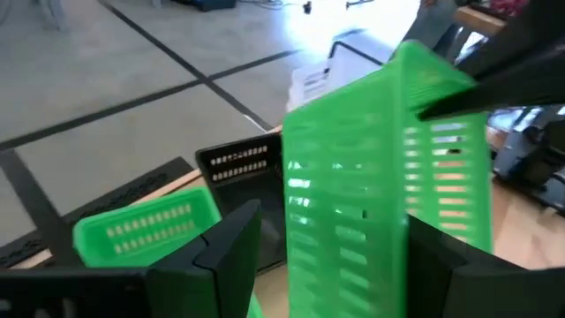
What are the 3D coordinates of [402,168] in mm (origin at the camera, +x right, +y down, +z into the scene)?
(31, 2, 76)

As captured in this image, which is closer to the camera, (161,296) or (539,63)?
(161,296)

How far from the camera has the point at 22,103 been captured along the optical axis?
1654 mm

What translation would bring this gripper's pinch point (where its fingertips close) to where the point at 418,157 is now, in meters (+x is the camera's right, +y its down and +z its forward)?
(0.066, -0.022, 0.053)

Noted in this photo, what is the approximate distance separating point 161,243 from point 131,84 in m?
2.005

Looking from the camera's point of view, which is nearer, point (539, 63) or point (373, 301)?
point (373, 301)

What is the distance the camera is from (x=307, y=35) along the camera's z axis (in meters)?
3.075

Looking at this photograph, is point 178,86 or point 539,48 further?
point 178,86

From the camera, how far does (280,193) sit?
15.51 inches

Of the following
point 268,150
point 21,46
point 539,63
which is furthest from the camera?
point 21,46

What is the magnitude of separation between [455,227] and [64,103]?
2.151m

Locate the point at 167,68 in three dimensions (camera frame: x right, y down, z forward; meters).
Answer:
(-0.899, -0.712, 2.166)

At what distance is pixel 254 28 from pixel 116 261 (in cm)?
307.4

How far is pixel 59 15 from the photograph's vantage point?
225.5cm

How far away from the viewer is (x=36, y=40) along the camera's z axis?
6.955ft

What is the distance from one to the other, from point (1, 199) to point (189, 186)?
141.0 cm

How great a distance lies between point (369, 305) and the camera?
0.271 ft

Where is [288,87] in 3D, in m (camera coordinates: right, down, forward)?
(0.023, -0.588, 2.271)

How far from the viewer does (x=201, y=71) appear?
2.208 metres

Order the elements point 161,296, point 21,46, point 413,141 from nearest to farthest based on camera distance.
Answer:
point 161,296
point 413,141
point 21,46

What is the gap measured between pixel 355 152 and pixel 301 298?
0.197 feet

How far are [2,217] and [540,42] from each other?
1692mm

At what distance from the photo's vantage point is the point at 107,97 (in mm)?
1818

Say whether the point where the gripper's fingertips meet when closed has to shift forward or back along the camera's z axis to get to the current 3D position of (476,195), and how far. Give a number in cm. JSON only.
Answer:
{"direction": "forward", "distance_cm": 4.0}

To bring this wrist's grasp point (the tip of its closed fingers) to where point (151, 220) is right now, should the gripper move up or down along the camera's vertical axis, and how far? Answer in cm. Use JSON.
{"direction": "down", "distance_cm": 3.8}

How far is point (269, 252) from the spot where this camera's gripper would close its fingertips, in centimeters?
24.6

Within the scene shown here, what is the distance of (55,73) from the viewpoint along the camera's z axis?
1.891m
